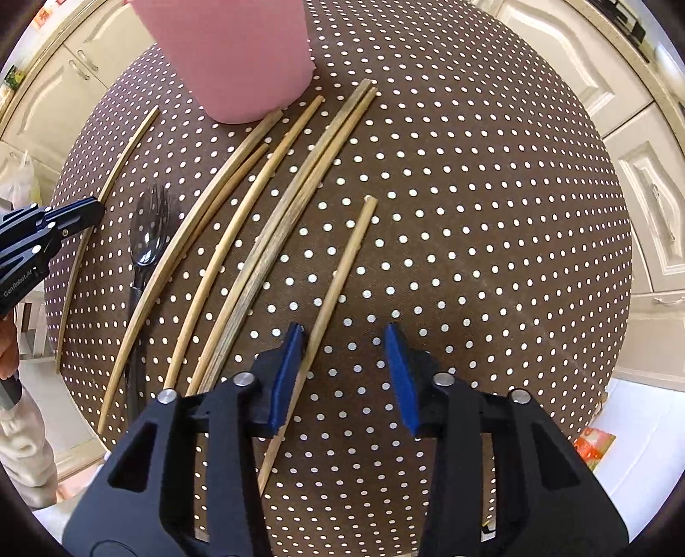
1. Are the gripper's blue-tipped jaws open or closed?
They are open.
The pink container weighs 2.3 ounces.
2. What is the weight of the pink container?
The pink container weighs 2.3 ounces.
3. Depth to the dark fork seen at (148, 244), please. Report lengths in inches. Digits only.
4.7
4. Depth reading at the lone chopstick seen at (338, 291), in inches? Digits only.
4.6
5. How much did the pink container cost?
The photo doesn't show what the pink container cost, so I can't tell.
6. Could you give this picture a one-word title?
Sticks
